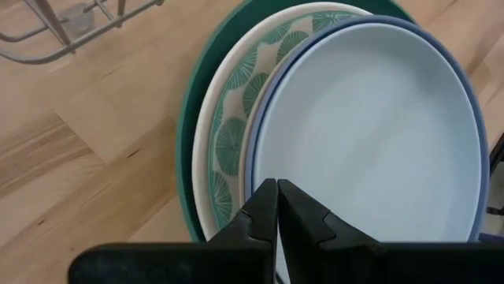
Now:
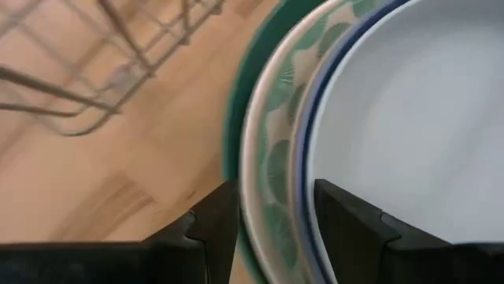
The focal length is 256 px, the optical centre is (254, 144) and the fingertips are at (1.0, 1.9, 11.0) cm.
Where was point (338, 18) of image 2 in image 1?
[299, 26]
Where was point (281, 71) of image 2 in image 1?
[246, 57]
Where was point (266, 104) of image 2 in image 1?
[228, 82]
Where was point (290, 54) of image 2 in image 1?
[256, 44]
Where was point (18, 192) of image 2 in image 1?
out of view
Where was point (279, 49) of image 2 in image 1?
[247, 37]
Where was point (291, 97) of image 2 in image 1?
[249, 82]
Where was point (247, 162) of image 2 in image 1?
[203, 130]
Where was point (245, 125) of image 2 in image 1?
[205, 96]
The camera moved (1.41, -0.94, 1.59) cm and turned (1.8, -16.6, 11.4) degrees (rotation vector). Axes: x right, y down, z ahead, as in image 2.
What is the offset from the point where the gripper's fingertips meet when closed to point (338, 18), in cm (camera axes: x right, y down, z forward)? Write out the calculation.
Same point in image 1: (299, 26)
Lens distortion: small
Corrected for the turn = (299, 26) rotated by (-1.8, 16.6, -11.4) degrees = (354, 11)
Shift in x = 354 - 338 = 16 px
Pixels from centre = 354 - 254 = 100 px
Depth = (focal length * move right - pixels from centre * move ahead) / shift = (256 * 1.41 - 100 * 1.59) / 16 = (360.96 - 159) / 16 = 201.96 / 16 = 12.6 cm
Right of the camera = (x - centre x) * depth / focal length = (338 - 254) * 12.6 / 256 = 4.1 cm
Down from the camera = (y - centre y) * depth / focal length = (18 - 144) * 12.6 / 256 = -6.2 cm
From the fingertips = (right, down, depth) - fingertips = (4.1, -6.2, 12.6) - (1.0, 1.9, 11.0) = (3.1, -8.1, 1.6) cm
Is that point where the fingertips would close? no
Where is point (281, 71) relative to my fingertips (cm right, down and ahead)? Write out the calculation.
Same point in image 1: (246, 57)
Lens distortion: small
Corrected for the turn = (246, 57) rotated by (-1.8, 16.6, -11.4) degrees = (304, 60)
Shift in x = 304 - 281 = 23 px
Pixels from centre = 304 - 254 = 50 px
Depth = (focal length * move right - pixels from centre * move ahead) / shift = (256 * 1.41 - 50 * 1.59) / 23 = (360.96 - 79.5) / 23 = 281.46 / 23 = 12.2 cm
Right of the camera = (x - centre x) * depth / focal length = (281 - 254) * 12.2 / 256 = 1.3 cm
Down from the camera = (y - centre y) * depth / focal length = (71 - 144) * 12.2 / 256 = -3.5 cm
From the fingertips = (right, down, depth) - fingertips = (1.3, -3.5, 12.2) - (1.0, 1.9, 11.0) = (0.3, -5.4, 1.2) cm
Is that point where the fingertips would close? no
